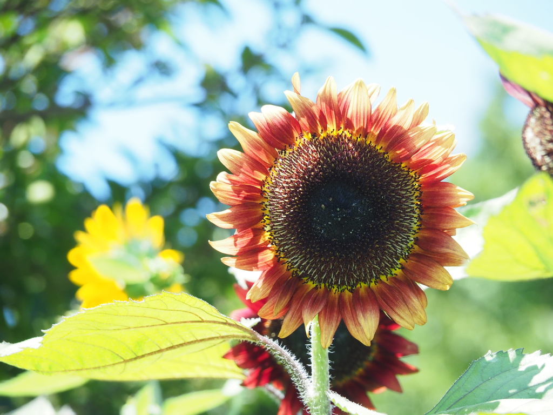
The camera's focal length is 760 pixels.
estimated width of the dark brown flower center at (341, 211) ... 9.5 cm
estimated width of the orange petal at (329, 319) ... 1.3 cm
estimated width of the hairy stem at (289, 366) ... 0.9 cm
